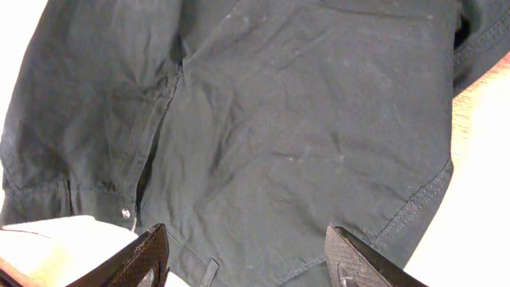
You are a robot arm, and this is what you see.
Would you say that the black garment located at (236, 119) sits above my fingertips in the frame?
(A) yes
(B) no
(A) yes

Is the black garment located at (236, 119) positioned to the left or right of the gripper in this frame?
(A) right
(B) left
(B) left

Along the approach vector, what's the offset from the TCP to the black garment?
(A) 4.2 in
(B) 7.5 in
(B) 7.5 in

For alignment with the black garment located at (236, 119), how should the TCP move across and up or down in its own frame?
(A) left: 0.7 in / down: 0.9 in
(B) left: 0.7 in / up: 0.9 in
(A) left: 0.7 in / down: 0.9 in

